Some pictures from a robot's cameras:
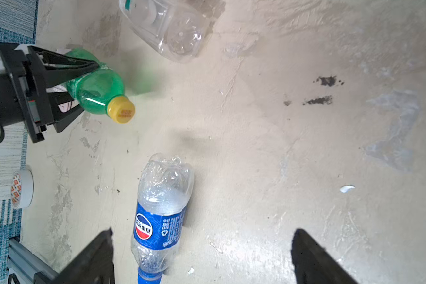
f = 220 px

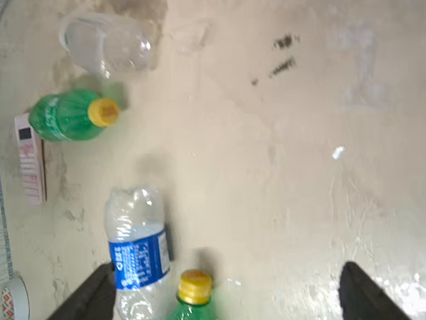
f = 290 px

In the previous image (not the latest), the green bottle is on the left.
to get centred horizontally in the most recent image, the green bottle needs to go right.
